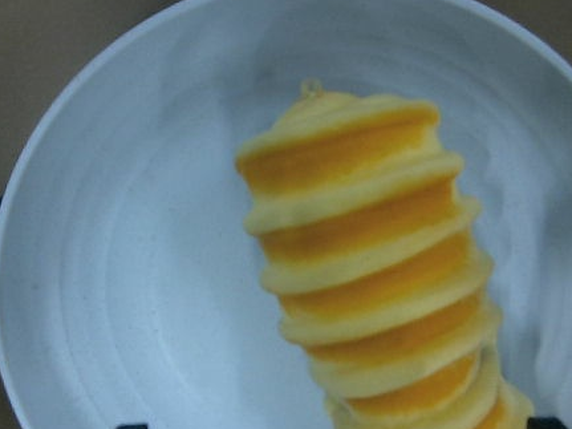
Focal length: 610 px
The camera sees the spot at (x=185, y=420) at a depth of 0.220m.
The spot at (x=153, y=146) appears at a camera distance of 0.197m.
The depth at the spot at (x=321, y=162) is 0.157m.
The depth at the spot at (x=71, y=206) is 0.194m.
Of the spot at (x=178, y=207) and the spot at (x=199, y=36), the more distant from the viewpoint is the spot at (x=178, y=207).
Judging by eye, the spot at (x=92, y=380) is 0.213m from the camera.
A string stretched from the spot at (x=153, y=146) to the spot at (x=92, y=380) would measure 0.084m.
